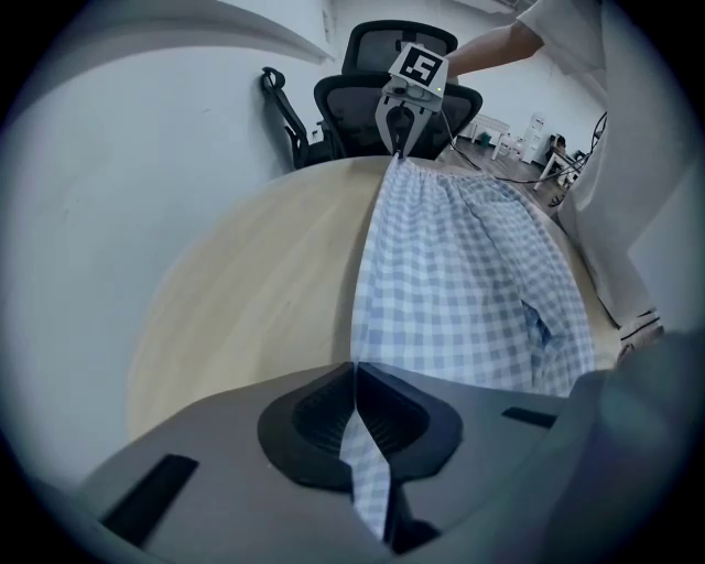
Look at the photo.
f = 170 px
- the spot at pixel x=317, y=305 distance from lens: 0.18m
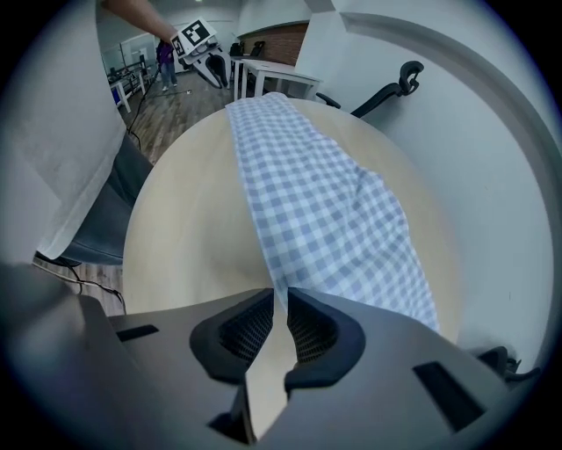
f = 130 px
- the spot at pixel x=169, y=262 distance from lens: 0.11m
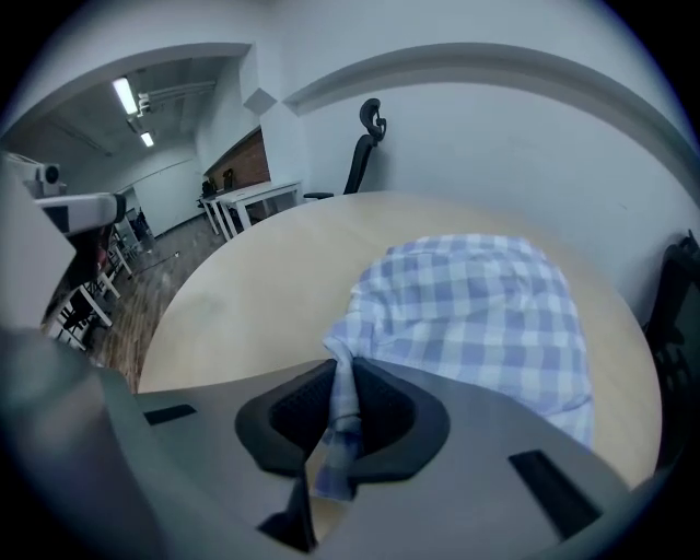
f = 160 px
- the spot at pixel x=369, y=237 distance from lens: 0.29m
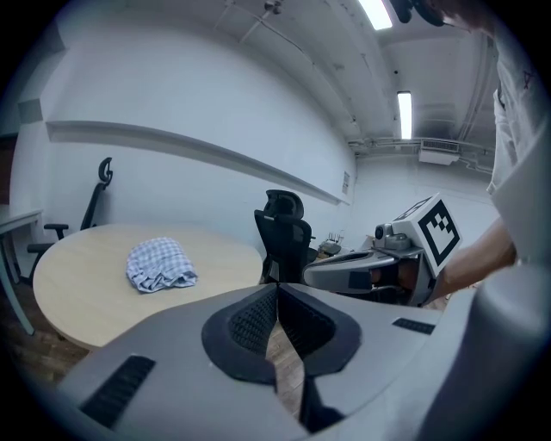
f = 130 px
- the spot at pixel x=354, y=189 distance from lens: 3.63m
